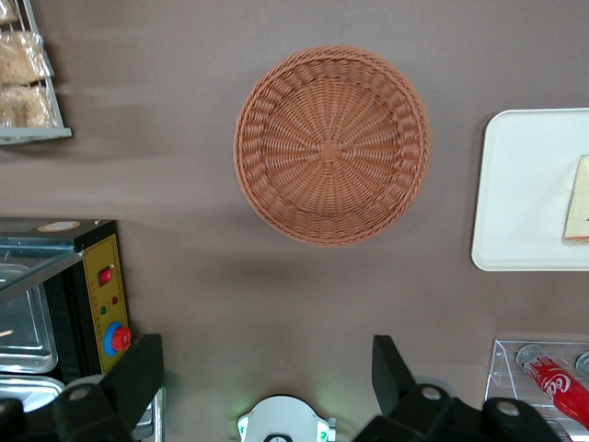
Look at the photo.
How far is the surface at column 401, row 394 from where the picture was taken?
4.4 inches
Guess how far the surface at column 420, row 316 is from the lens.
25.7 inches
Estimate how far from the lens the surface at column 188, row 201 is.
24.5 inches
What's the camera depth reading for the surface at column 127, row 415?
4.6 inches
